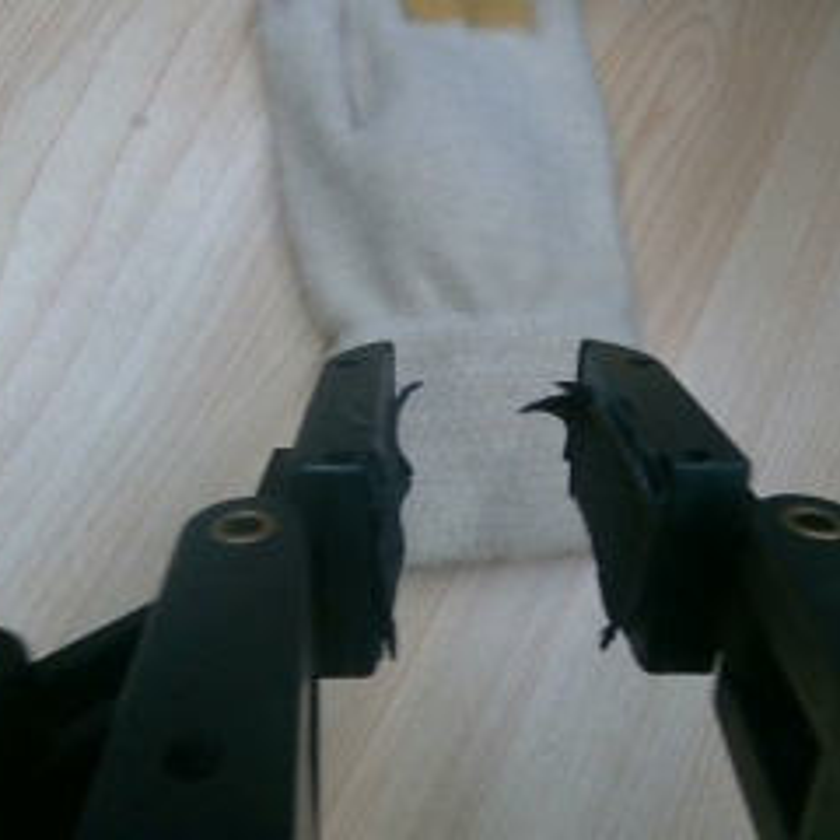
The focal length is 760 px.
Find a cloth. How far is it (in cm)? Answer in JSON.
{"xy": [439, 124], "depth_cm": 17.9}
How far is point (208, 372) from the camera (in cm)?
17.7
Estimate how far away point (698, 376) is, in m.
0.20
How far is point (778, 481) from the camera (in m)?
0.20
